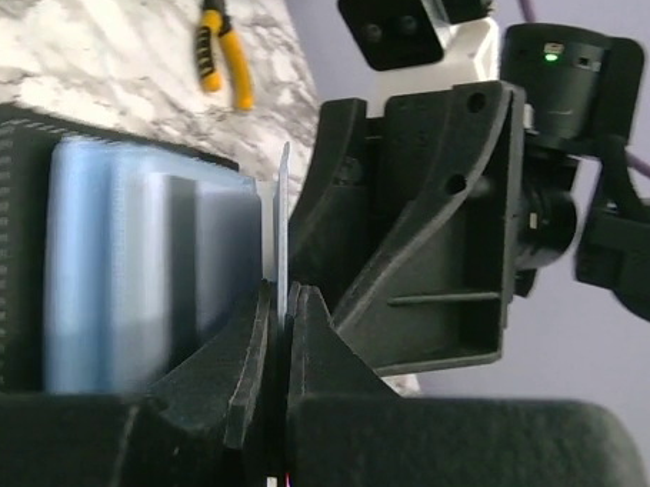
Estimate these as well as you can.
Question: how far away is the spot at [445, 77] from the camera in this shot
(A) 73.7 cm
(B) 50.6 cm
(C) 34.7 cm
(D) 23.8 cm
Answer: D

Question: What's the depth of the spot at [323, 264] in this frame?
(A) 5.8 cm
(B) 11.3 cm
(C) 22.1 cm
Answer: C

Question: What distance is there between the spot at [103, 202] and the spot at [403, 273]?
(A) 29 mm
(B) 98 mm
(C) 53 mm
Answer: B

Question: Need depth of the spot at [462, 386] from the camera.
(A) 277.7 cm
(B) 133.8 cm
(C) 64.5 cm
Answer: C

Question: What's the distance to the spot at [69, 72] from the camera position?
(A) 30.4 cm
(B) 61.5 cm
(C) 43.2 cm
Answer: A

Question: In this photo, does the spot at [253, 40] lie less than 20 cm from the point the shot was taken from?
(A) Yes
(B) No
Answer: B

